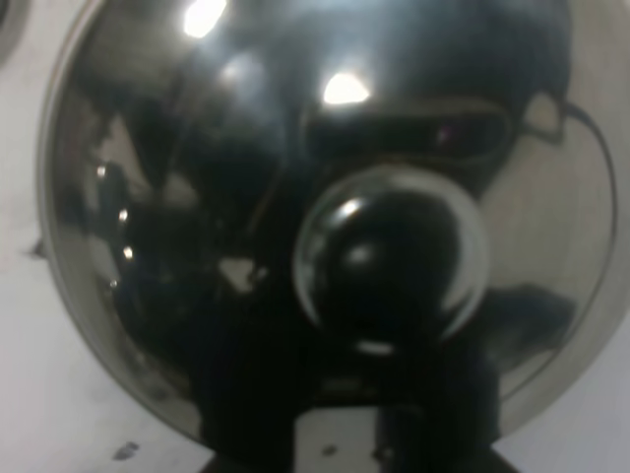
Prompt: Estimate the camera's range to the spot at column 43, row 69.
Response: Approximately 203 mm.

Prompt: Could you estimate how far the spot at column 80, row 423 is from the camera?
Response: Approximately 275 mm.

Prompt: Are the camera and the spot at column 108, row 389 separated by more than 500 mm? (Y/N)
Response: N.

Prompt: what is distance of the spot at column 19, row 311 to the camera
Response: Approximately 238 mm.

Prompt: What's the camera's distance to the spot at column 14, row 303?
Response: Approximately 235 mm.

